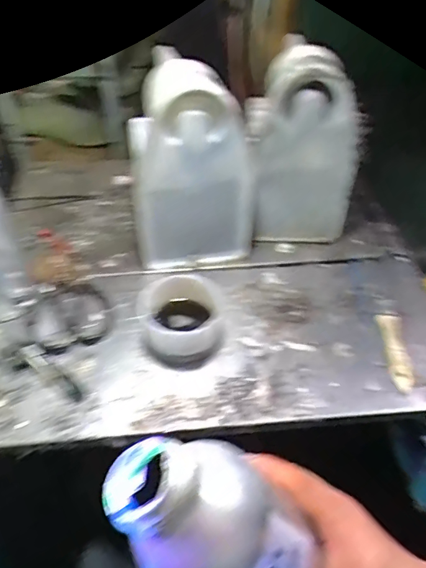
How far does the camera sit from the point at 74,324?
0.59 meters

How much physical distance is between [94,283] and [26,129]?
0.55m

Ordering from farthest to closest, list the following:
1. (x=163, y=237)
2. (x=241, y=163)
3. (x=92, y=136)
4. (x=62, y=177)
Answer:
(x=92, y=136) > (x=62, y=177) > (x=163, y=237) > (x=241, y=163)

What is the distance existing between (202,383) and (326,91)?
0.39 meters

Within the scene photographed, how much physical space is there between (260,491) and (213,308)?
0.30 m

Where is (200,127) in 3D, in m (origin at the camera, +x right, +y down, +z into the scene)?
(-0.015, -0.184, 0.532)

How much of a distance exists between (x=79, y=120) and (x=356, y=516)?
89.7 centimetres

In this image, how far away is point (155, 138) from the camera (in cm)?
53.8

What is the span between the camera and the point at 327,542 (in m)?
0.31

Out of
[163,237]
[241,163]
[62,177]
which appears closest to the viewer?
[241,163]

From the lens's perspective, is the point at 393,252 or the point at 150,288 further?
the point at 393,252

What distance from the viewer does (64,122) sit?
3.172 feet

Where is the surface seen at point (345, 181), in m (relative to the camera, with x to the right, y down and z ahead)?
(0.181, -0.139, 0.617)

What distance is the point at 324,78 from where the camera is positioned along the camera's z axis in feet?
1.71

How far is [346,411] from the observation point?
0.51 meters

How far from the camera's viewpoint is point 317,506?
320 millimetres

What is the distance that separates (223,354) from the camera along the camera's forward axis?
561 mm

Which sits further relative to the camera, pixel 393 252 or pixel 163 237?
pixel 393 252

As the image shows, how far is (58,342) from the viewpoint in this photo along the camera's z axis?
55.8 cm

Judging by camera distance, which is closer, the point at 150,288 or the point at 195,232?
the point at 150,288

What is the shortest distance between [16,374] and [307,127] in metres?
0.48

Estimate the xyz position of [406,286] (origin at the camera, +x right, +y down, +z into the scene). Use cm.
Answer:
(28.7, 0.4, 67.2)

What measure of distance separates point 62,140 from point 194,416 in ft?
2.42
